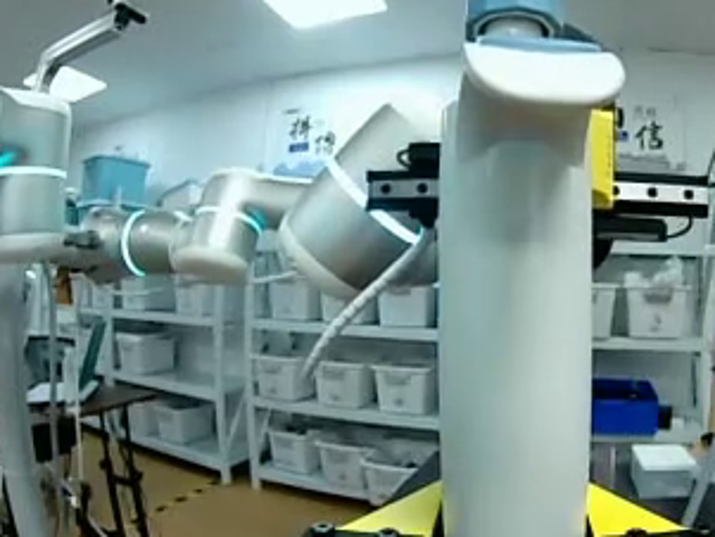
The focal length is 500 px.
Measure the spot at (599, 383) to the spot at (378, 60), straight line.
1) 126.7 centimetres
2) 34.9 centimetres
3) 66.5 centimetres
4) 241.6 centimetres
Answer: 4)
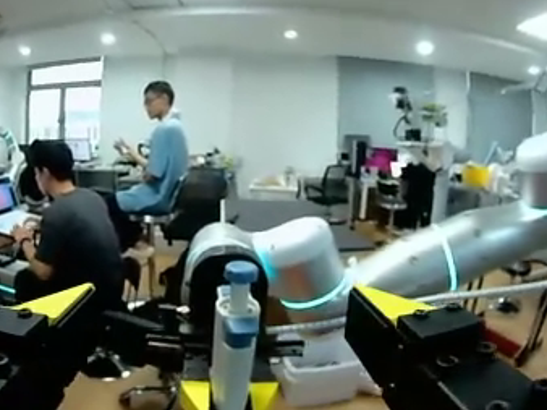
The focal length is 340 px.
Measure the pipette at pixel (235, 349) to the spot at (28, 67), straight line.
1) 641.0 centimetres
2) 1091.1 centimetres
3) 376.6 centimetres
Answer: 1)
